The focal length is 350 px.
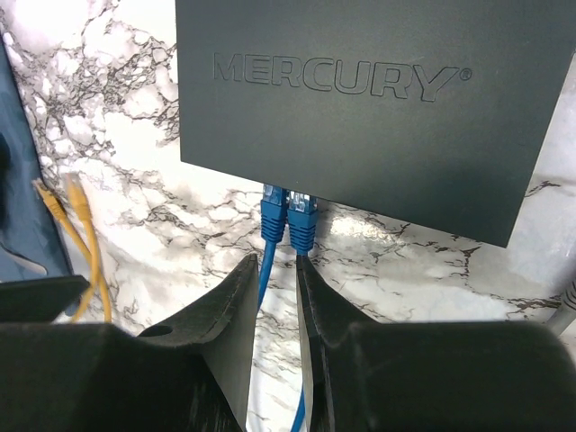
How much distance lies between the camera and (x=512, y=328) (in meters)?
0.033

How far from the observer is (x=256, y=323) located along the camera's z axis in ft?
0.771

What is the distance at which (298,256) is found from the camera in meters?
0.177

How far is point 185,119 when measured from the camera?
18.1cm

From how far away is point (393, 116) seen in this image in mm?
126

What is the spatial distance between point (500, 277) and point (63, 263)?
1.269 ft

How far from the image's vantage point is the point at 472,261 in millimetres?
151

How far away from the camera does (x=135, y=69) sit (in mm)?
227

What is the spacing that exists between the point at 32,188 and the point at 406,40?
1.189 feet

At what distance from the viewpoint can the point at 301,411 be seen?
234 millimetres

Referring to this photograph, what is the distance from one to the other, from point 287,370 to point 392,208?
0.486 feet

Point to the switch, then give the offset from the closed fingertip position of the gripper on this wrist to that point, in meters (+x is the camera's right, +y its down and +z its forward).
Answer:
(378,117), offset (0.038, -0.056, -0.020)

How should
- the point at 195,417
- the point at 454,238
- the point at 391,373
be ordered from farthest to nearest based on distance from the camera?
the point at 454,238 > the point at 195,417 > the point at 391,373

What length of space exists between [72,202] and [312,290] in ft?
0.941

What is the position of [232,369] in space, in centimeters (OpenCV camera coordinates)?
(-1.5, 4.0, 9.2)

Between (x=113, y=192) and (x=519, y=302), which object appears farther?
(x=113, y=192)

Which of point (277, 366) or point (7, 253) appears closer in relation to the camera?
point (277, 366)

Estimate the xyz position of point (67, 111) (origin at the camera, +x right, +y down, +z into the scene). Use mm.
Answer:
(-180, -86, 283)
